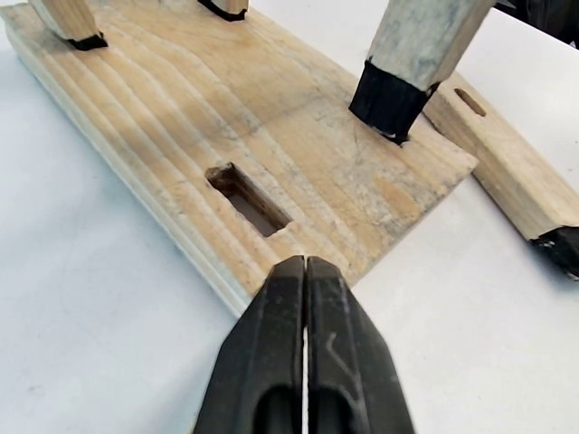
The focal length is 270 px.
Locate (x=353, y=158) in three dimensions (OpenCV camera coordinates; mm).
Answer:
(27, -38, 132)

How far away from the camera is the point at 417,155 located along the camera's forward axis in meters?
0.141

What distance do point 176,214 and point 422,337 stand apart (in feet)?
0.373

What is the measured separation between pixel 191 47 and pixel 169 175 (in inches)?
3.72

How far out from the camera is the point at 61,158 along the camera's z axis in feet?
0.447

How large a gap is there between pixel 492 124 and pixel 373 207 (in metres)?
0.129

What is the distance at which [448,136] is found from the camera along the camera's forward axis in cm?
18.8

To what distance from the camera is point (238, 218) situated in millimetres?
105

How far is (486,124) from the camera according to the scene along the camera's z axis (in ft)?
0.588

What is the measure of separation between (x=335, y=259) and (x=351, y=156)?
0.056 m

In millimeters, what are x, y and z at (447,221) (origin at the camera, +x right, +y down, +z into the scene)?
(85, -9, 156)

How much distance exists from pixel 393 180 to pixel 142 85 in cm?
12.9

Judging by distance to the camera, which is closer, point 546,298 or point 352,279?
point 352,279

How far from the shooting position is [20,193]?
123mm

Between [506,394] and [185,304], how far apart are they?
0.137 meters

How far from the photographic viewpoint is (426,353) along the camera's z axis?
0.381 feet

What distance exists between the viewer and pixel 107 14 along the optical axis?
0.161 m

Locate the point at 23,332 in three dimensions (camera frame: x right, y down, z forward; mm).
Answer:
(-99, 34, 98)

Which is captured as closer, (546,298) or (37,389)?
(37,389)

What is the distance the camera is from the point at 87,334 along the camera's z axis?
0.102 m
